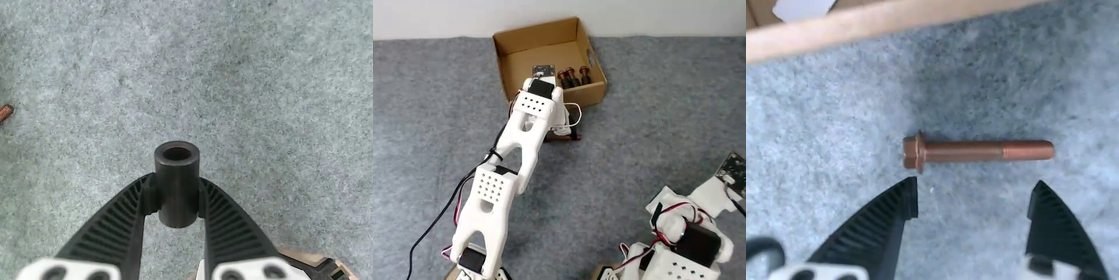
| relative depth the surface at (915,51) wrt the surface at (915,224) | -4 centimetres |
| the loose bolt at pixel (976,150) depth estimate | 13 centimetres |
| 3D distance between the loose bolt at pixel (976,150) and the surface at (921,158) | 3 centimetres |
